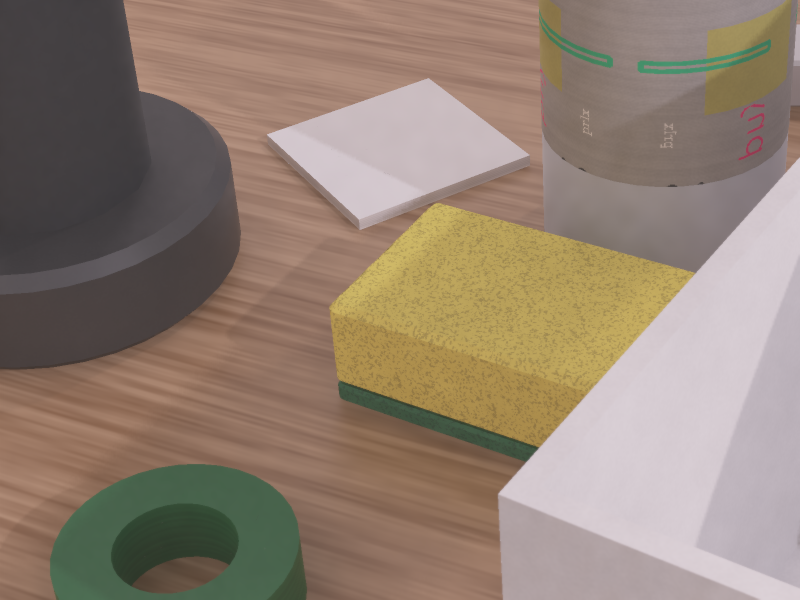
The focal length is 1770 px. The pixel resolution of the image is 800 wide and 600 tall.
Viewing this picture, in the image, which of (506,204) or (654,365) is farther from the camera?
(506,204)

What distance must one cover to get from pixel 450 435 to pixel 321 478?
0.038 meters

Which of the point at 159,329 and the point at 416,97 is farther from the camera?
the point at 416,97

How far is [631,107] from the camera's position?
1.663ft

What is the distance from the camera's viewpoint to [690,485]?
1.202 ft

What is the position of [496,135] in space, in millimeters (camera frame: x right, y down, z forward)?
(34, -58, 619)

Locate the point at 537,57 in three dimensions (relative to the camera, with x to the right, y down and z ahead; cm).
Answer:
(5.2, -9.2, 67.1)

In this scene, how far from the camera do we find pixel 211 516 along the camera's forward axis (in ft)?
1.490

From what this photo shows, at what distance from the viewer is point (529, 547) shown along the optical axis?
0.995ft

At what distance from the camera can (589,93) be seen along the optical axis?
51.2cm

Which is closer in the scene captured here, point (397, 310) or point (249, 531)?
point (249, 531)

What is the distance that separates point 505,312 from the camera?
0.485m

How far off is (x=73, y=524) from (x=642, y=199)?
0.192 metres

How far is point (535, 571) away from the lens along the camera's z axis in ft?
1.004

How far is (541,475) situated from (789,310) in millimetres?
107

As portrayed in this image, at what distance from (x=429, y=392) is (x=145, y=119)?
156 millimetres

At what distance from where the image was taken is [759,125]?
0.517 m
